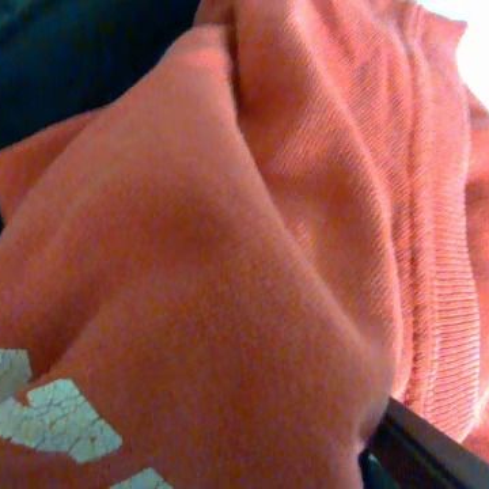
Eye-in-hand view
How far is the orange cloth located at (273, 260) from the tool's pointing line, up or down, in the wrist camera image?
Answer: Up by 4.0 centimetres.
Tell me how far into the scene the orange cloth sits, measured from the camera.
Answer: 6.9 centimetres.
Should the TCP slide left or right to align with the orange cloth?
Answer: Right.
